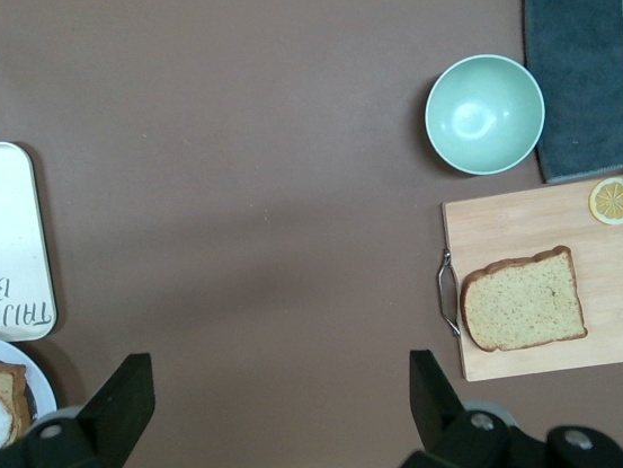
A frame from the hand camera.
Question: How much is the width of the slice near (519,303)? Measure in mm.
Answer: 138 millimetres

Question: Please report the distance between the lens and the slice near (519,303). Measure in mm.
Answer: 529 millimetres

